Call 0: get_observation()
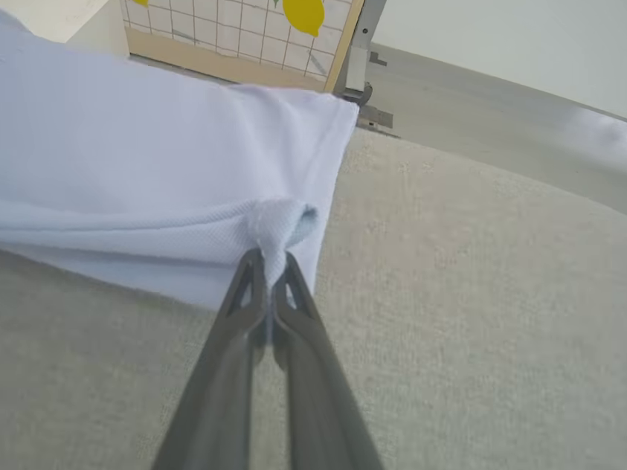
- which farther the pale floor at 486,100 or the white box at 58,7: the pale floor
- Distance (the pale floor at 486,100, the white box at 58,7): 97.1 centimeters
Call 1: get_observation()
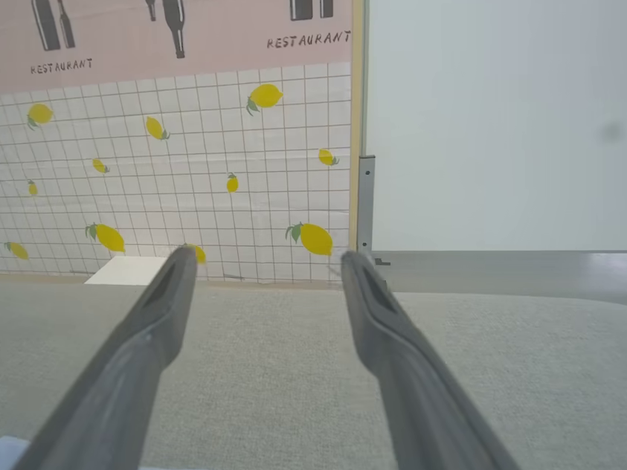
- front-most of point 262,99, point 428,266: point 262,99
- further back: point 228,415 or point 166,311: point 228,415
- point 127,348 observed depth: 7.2 centimeters
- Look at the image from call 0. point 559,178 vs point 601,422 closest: point 601,422
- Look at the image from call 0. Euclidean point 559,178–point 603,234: 73.0 centimeters
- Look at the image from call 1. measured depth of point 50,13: 72.6 centimeters
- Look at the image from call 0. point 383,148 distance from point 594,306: 17.3 centimeters
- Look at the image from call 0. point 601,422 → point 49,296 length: 29.6 centimeters
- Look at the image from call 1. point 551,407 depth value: 30.1 centimeters
